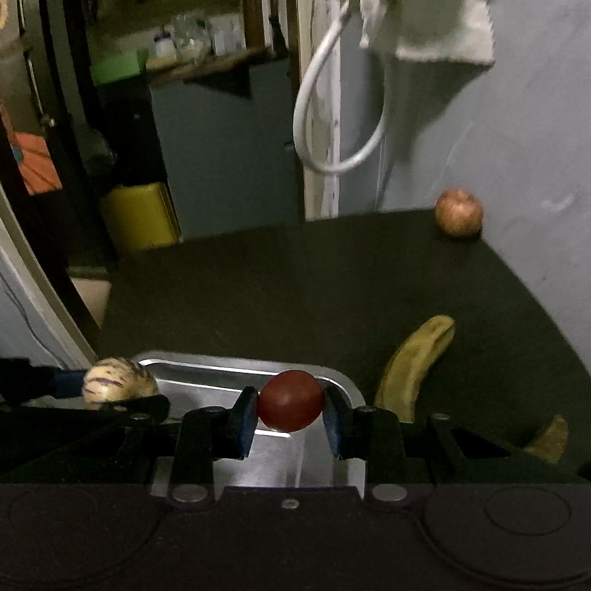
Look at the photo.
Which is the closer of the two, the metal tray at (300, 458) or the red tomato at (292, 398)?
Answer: the red tomato
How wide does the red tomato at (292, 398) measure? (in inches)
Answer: 1.1 in
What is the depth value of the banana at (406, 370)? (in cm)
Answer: 23.7 cm
